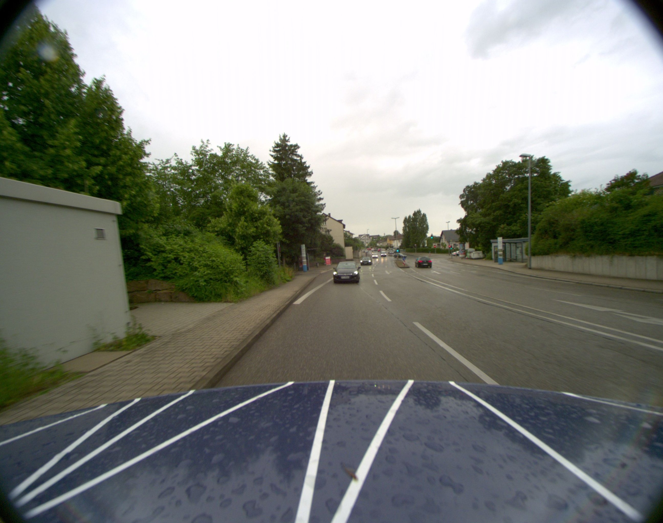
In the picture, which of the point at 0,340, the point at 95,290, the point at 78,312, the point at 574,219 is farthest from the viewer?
the point at 574,219

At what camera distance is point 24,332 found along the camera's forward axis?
3249 mm

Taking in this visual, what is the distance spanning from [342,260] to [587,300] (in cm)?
4516

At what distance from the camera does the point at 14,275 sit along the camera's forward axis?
10.5 feet

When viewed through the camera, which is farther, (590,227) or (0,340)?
(590,227)

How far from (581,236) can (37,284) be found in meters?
24.5

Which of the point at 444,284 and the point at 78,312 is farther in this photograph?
the point at 444,284

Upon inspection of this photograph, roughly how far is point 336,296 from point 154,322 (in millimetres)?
6746

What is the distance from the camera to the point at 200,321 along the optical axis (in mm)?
6447

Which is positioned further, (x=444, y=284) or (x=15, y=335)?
(x=444, y=284)

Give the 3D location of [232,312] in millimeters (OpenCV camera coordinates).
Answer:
(-3213, 1549, 7475)

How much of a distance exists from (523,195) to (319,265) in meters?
33.8

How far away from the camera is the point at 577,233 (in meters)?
16.0

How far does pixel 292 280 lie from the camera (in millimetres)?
18281

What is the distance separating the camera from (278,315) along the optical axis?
22.5ft

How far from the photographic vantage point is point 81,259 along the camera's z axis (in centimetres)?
403

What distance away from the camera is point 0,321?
3011mm

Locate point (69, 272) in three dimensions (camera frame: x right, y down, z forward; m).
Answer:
(-4.33, 0.14, 3.84)

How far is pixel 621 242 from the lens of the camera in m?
12.8

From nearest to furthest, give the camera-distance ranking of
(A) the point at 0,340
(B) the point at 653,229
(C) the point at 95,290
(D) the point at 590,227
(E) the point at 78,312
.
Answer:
(A) the point at 0,340, (E) the point at 78,312, (C) the point at 95,290, (B) the point at 653,229, (D) the point at 590,227

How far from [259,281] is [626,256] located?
19.7 m

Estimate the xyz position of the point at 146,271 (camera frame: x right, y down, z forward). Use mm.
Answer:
(-7599, 317, 9492)

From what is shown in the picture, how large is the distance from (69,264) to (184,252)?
19.2 feet
